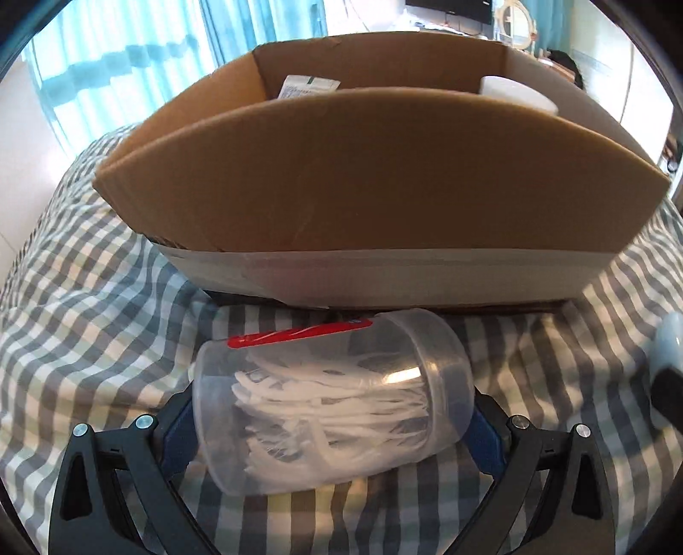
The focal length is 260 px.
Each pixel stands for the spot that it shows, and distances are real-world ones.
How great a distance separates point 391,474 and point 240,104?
250mm

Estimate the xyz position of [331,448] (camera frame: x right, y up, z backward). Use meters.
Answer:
(0.000, -0.049, -0.072)

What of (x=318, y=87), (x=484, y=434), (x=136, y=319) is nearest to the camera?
(x=484, y=434)

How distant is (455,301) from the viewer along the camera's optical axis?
0.104 meters

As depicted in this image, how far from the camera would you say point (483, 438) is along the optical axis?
0.067 m

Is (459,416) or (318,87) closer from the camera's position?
(459,416)

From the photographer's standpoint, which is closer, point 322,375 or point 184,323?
point 322,375

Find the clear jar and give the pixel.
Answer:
(333, 401)

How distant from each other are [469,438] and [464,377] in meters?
0.025

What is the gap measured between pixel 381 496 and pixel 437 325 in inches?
3.20

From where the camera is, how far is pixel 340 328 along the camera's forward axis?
92 mm

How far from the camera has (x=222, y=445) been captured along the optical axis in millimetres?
69

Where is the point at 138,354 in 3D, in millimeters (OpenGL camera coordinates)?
(-105, -34, -114)

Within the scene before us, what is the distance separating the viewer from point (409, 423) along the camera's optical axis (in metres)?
0.075

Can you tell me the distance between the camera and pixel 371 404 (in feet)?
0.250

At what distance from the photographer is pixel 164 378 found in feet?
0.364

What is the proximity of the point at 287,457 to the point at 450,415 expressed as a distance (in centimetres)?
5.6

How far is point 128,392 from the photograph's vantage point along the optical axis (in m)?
0.095
